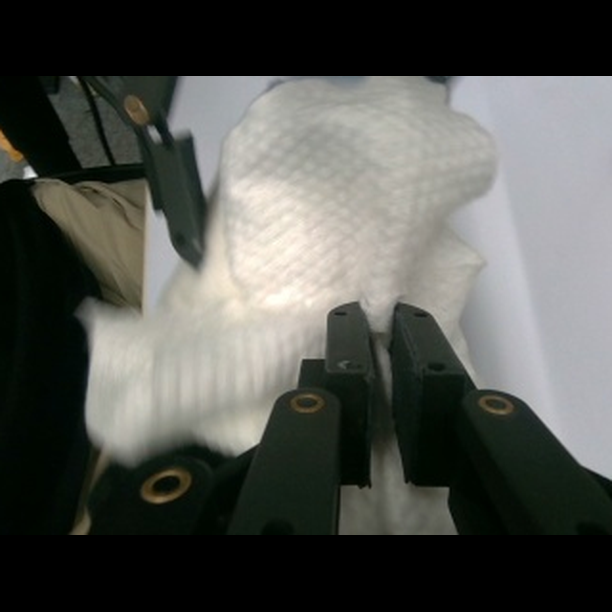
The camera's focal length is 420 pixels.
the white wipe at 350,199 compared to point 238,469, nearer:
Point 238,469
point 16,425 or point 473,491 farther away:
Point 16,425
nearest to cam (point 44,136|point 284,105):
Point 284,105
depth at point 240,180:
12.9 cm
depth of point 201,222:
14.1 cm
